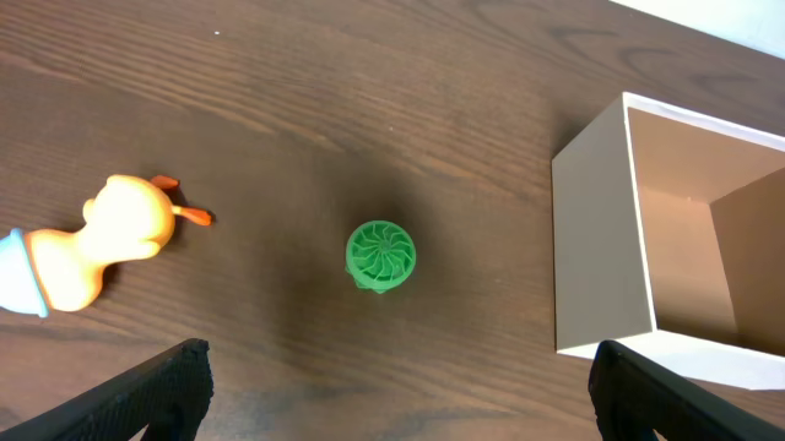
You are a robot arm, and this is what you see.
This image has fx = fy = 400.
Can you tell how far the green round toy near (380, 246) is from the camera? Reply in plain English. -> Close to 290 millimetres.
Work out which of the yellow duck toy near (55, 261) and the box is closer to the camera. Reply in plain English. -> The yellow duck toy.
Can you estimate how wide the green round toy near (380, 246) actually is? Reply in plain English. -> It's about 50 millimetres across.
